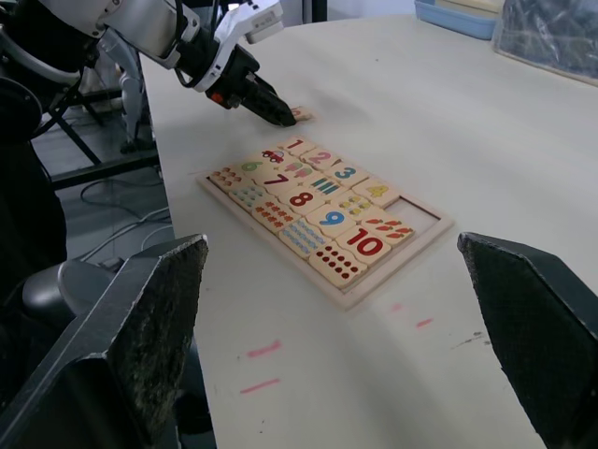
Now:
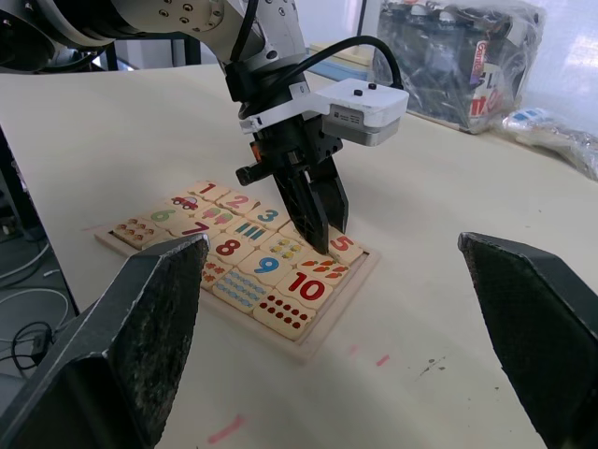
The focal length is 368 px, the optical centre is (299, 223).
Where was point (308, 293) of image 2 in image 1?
[365, 248]
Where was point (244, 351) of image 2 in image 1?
[294, 290]
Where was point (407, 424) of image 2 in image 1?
[430, 383]
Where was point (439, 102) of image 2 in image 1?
[583, 53]
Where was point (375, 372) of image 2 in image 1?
[412, 331]
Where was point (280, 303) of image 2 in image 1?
[335, 254]
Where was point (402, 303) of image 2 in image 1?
[462, 272]
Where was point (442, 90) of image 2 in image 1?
[588, 38]
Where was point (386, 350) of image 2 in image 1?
[430, 313]
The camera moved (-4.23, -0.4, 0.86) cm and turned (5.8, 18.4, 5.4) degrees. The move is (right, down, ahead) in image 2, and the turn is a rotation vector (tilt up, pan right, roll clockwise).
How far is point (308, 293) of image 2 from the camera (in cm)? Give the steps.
In image 1: (365, 248)
Lens distortion: small
Without the rotation = (365, 248) rotated by (-5.8, -18.4, -5.4) degrees = (250, 285)
Disparity in x = 250 - 308 = -58 px
Pixels from centre = 250 - 299 = -49 px
Depth = (focal length · move right - pixels from centre · move ahead) / disparity = (368 · (-4.23) - (-49) · 0.86) / (-58) = (-1556.64 - (-42.14)) / (-58) = -1514.5 / (-58) = 26.1 cm
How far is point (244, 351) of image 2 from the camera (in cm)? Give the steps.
In image 1: (294, 290)
Lens distortion: small
Without the rotation = (294, 290) rotated by (-5.8, -18.4, -5.4) degrees = (178, 341)
Disparity in x = 178 - 244 = -66 px
Pixels from centre = 178 - 299 = -121 px
Depth = (focal length · move right - pixels from centre · move ahead) / disparity = (368 · (-4.23) - (-121) · 0.86) / (-66) = (-1556.64 - (-104.06)) / (-66) = -1452.58 / (-66) = 22.0 cm
